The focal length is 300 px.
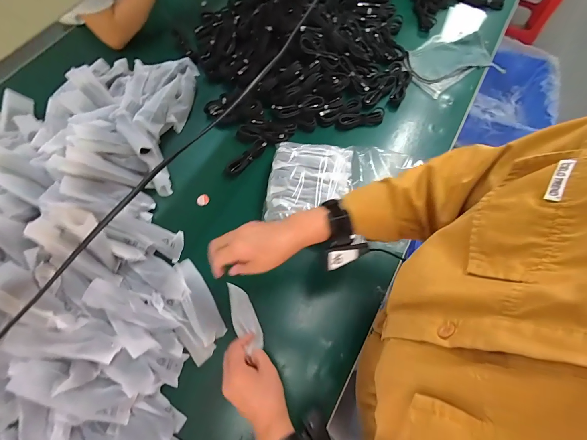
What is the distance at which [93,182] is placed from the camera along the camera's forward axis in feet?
1.766

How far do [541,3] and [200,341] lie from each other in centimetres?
249.3

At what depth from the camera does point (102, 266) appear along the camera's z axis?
0.482 m

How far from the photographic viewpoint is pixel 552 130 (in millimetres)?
268

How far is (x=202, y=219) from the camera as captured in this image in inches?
23.91

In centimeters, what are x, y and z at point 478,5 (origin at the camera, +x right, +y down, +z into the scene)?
(56.2, -65.3, 91.7)

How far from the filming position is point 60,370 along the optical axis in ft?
1.357

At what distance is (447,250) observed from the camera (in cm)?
26.8

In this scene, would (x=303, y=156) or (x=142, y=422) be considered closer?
(x=142, y=422)

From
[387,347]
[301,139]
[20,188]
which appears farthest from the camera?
[301,139]

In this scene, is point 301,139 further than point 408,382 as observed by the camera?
Yes

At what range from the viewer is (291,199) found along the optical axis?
21.96 inches

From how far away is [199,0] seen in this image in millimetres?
878

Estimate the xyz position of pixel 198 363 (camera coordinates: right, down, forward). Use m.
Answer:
(-0.156, 0.236, 0.481)

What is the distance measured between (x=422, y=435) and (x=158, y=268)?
47.8cm

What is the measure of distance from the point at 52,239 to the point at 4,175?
173 millimetres

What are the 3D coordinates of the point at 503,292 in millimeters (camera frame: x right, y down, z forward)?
(141, 49, 200)

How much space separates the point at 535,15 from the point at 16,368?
2736 millimetres

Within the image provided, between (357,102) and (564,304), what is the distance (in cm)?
65.6

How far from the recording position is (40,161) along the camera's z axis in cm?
52.0

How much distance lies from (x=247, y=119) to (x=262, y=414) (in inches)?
22.82

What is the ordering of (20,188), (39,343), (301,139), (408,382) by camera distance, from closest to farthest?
1. (408,382)
2. (39,343)
3. (20,188)
4. (301,139)

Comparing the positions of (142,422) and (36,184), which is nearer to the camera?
(142,422)
